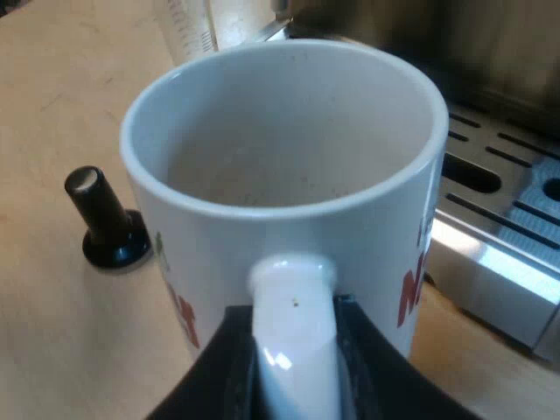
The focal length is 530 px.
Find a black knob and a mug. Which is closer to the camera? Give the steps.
Black knob: at (103, 219), depth ≈ 35.4 cm
Mug: at (280, 149), depth ≈ 17.9 cm
Comparison: 17.9 < 35.4
Closer: mug
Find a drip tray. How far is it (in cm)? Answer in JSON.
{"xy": [499, 219], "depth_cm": 30.5}
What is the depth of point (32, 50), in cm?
58.5
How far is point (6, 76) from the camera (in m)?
0.556
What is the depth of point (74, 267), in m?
0.385
